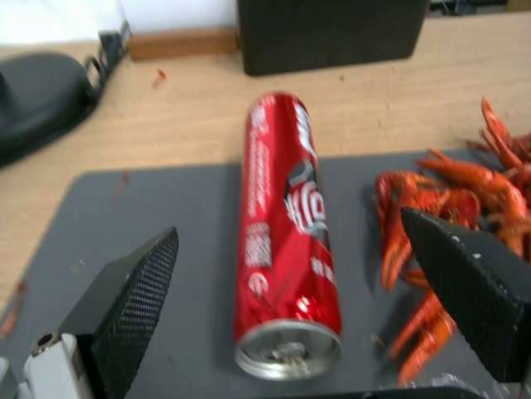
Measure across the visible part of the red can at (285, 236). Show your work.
Physical span ≈ 5.2 cm
Edge pixels: (239, 236), (327, 236)
Apparent span = 327 − 239 = 88 px
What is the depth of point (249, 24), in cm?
29.7
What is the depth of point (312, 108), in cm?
30.4
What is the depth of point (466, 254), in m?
0.083
